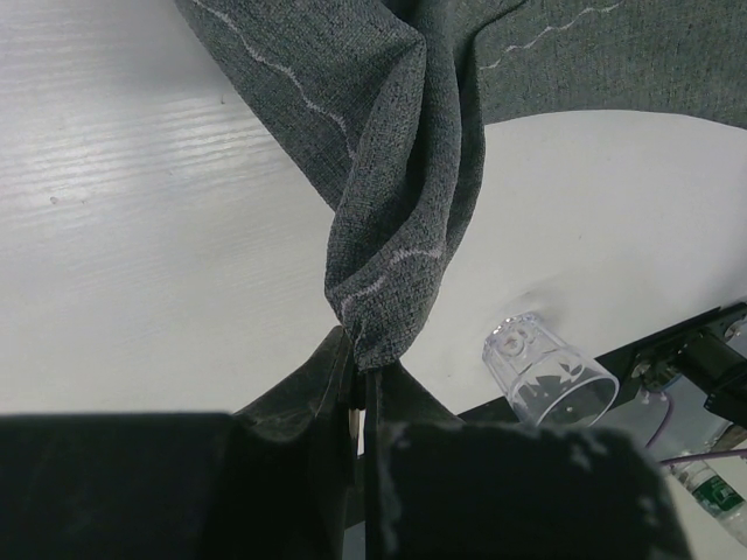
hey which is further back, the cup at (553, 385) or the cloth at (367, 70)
The cup sits farther back.
